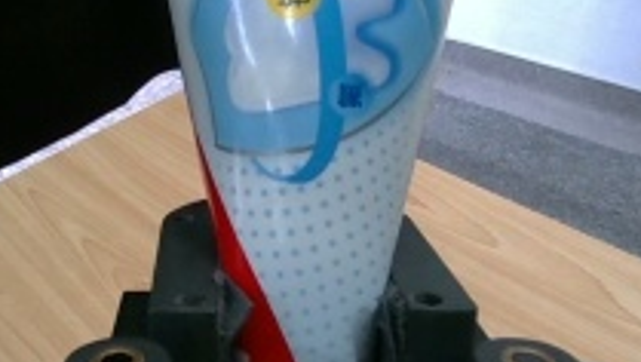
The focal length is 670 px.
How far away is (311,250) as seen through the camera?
0.256 feet

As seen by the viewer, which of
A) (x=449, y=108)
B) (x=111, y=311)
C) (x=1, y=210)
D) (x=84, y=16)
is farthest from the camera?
(x=449, y=108)

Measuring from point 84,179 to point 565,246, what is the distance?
1.020 ft

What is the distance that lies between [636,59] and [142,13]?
1.049 meters

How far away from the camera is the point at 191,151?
47.9 cm

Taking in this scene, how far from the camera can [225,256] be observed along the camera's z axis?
0.081 meters

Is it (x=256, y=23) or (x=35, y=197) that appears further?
(x=35, y=197)

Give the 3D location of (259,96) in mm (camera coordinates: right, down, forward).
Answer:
(-7, -9, 75)

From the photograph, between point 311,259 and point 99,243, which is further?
point 99,243

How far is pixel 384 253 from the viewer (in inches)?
3.22

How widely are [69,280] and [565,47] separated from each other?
4.803 ft

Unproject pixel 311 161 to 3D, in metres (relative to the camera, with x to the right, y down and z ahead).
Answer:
(-0.001, -0.002, 0.076)

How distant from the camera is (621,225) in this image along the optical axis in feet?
4.340

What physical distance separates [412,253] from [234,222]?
2.5 centimetres

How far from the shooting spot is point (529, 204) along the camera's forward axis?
1.376 meters

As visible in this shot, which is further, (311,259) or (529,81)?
(529,81)

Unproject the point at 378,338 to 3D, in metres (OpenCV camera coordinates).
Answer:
(0.007, 0.019, 0.082)

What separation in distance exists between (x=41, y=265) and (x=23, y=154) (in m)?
1.013

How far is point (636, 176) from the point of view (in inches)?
56.68

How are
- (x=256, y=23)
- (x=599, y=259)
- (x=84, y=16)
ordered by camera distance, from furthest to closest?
(x=84, y=16), (x=599, y=259), (x=256, y=23)

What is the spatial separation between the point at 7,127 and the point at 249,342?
132.1 centimetres

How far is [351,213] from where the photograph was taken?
7.9 centimetres

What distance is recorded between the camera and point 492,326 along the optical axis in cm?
34.5
